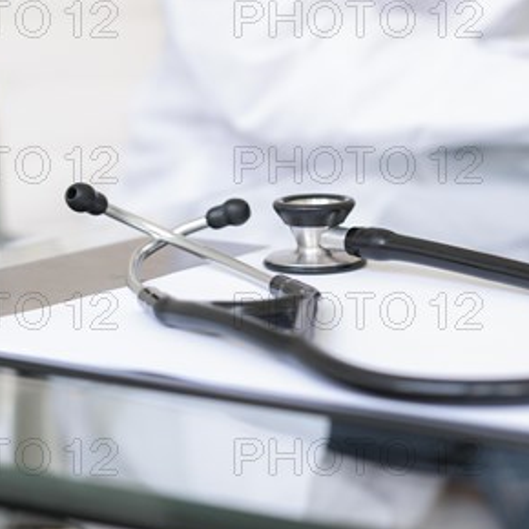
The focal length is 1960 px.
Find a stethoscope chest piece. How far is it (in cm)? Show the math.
Location: (312, 236)
Edges: (307, 274), (318, 196)
Size in pixels = √((318 − 307)² + (274 − 196)²) = 79 px
True size ≈ 3.3 cm
Distance = focal length × true size ÷ size in pixels = 1960 × 3.3 ÷ 79 = 81.9 cm
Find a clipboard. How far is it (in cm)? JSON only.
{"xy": [402, 413], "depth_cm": 63.7}
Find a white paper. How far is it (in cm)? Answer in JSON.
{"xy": [422, 342], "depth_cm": 70.9}
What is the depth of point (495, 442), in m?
0.617
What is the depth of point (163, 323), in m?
0.732
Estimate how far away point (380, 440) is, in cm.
62.6
